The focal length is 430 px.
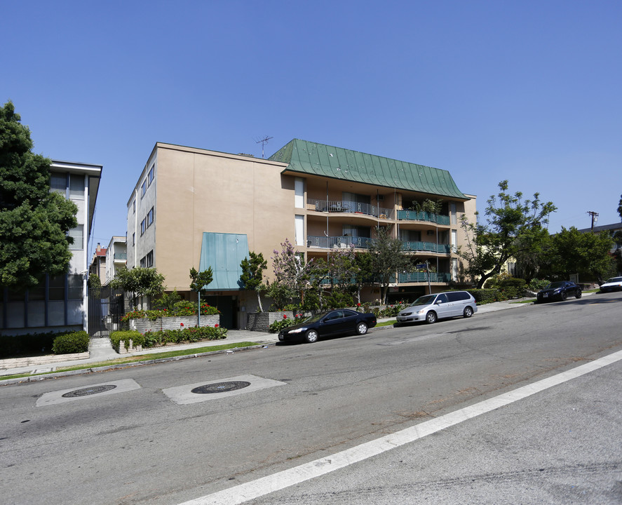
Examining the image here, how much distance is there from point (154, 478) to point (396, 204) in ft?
98.6

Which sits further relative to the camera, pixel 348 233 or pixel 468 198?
pixel 468 198

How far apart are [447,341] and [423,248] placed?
20862 millimetres

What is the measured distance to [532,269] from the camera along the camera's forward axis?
136ft

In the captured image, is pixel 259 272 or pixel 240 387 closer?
pixel 240 387

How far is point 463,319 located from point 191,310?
13622 millimetres

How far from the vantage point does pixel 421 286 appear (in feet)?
114

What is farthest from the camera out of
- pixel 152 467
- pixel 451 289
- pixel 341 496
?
pixel 451 289

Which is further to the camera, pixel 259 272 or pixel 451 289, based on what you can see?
pixel 451 289

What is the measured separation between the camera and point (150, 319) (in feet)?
66.0

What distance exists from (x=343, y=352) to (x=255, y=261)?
1239cm

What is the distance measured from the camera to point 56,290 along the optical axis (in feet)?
61.6

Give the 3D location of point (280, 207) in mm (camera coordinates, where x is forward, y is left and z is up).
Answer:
(26984, 1928, 2826)

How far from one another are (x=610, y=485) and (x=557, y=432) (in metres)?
1.33

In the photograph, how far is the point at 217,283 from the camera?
949 inches

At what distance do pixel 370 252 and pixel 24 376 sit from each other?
19.8m

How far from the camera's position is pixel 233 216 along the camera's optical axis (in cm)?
2545

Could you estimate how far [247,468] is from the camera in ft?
14.7

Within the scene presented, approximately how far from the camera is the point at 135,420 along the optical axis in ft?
21.4

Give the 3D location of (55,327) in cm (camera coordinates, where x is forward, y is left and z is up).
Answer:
(1864, 1105, -325)

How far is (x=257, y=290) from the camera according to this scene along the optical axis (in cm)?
2448

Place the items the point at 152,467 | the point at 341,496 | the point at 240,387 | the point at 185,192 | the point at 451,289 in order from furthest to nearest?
1. the point at 451,289
2. the point at 185,192
3. the point at 240,387
4. the point at 152,467
5. the point at 341,496

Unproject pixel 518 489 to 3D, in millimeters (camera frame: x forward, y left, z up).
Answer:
(3707, -1782, -2038)
